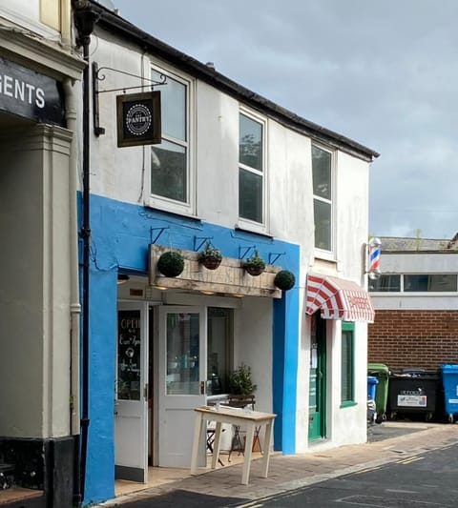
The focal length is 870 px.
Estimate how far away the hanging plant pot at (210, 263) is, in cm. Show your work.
Opposite edges: (199, 261), (220, 265)
True size ~ 27.1 cm
Size in pixels = sqrt((220 - 199)**2 + (265 - 261)**2) = 21 px
Distance from the camera = focal length * true size / size in pixels = 870 * 27.1 / 21 = 1122.7 cm
